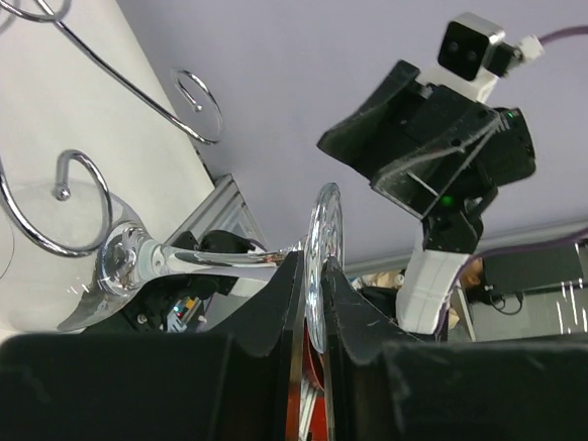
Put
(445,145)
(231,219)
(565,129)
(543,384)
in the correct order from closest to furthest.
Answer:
1. (543,384)
2. (445,145)
3. (565,129)
4. (231,219)

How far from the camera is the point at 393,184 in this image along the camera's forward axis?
10.98 inches

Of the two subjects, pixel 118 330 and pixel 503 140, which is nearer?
pixel 503 140

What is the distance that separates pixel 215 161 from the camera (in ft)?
2.868

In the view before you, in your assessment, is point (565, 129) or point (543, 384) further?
point (565, 129)

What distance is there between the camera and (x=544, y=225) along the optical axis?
2.504 ft

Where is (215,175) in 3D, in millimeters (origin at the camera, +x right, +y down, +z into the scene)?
(-174, -102, 886)

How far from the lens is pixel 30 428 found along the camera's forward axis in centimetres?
3.1

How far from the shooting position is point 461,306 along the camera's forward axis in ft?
3.518

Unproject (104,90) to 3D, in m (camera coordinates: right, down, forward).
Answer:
(-0.292, -0.201, 0.612)

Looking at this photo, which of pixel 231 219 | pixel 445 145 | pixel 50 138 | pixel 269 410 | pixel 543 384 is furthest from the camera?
pixel 231 219

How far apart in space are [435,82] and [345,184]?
0.495 meters

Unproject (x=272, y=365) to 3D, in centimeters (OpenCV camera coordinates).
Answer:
(-0.4, 2.5, 6.9)

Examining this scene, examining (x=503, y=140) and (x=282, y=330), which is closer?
(x=282, y=330)

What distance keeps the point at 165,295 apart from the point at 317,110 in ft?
1.412

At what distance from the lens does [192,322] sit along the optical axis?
67.5cm

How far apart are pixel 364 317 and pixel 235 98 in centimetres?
75.8

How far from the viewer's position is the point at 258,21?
0.697 meters

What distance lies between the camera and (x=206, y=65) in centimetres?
76.4

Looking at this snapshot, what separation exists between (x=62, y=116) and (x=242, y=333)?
573 mm

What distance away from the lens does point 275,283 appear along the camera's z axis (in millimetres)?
112

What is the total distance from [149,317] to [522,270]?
839mm

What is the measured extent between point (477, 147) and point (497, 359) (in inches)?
12.15
